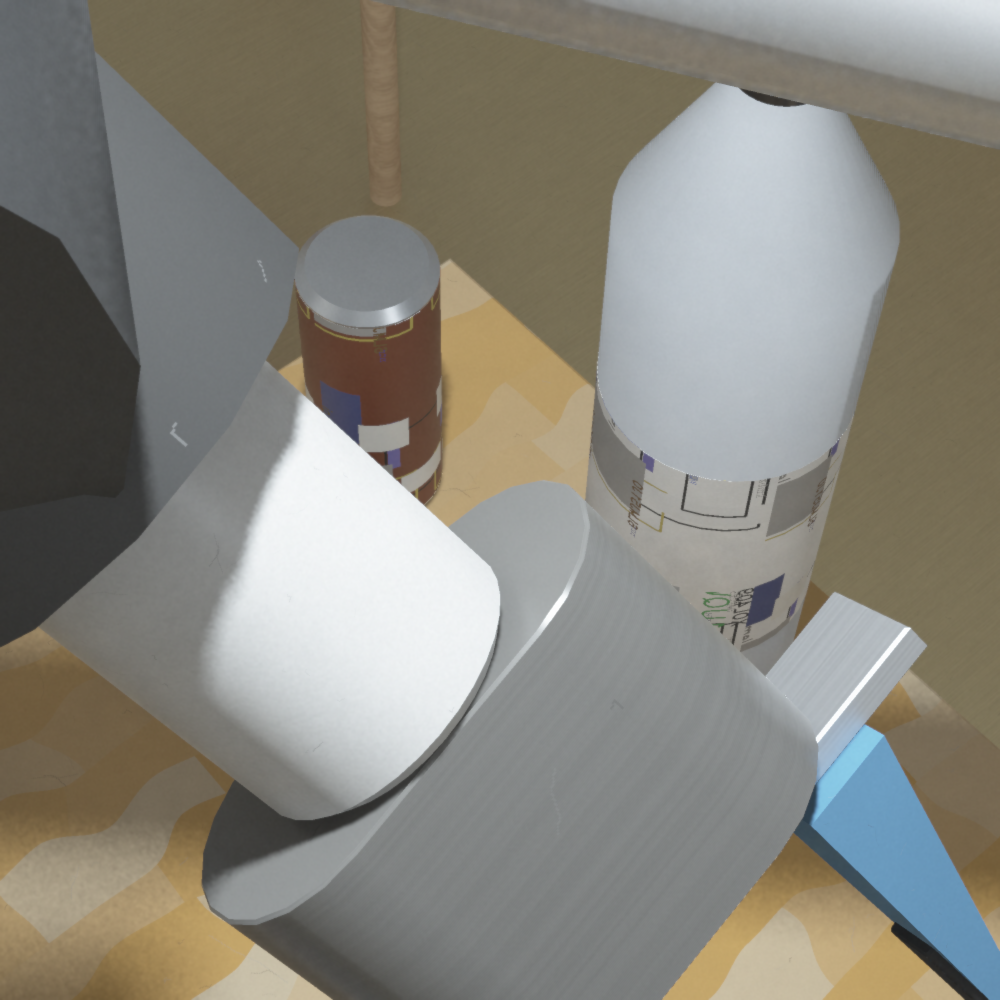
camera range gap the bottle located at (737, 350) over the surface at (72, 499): 0.370 m
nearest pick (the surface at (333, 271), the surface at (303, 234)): The surface at (333, 271)
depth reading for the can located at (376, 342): 0.741 m
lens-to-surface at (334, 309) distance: 0.734 m
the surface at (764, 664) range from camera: 0.787 m
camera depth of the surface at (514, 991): 0.307 m
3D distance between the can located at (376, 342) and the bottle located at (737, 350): 0.173 m
